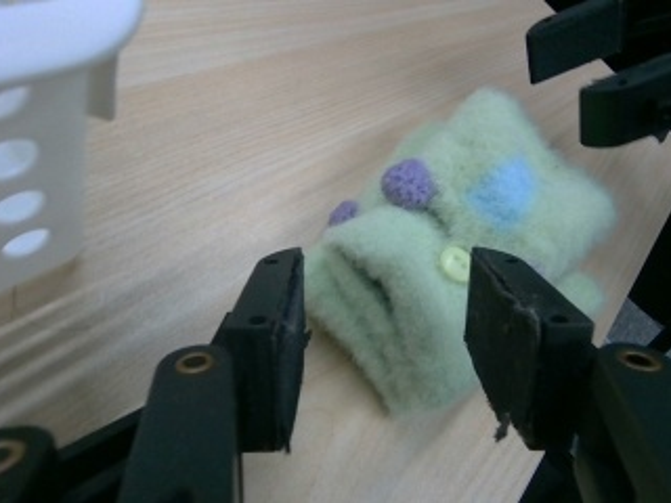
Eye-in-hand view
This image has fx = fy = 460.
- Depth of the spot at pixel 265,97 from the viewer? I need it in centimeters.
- It's 18.6cm away.
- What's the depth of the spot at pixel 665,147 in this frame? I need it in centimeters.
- Looks like 33.3cm.
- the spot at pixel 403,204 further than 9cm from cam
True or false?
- true
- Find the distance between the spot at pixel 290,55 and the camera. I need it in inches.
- 8.1in from the camera.
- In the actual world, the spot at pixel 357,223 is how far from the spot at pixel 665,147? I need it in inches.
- 12.6in
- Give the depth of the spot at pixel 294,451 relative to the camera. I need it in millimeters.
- It's 124mm away.
